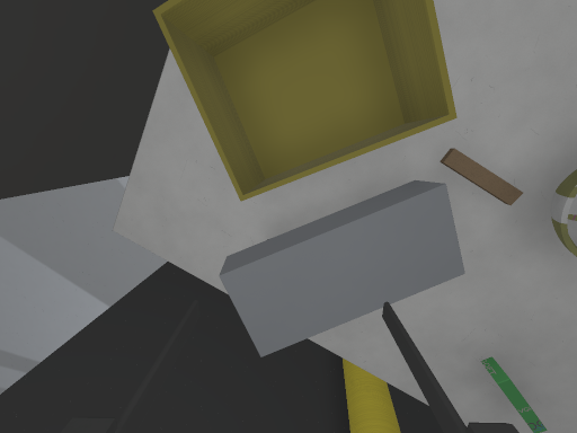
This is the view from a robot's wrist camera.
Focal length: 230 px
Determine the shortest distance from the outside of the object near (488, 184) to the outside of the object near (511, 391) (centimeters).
18.9
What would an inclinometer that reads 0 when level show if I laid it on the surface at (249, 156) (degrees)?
89
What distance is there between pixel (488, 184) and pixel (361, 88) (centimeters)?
14.7
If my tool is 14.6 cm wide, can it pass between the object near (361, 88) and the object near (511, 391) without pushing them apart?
yep
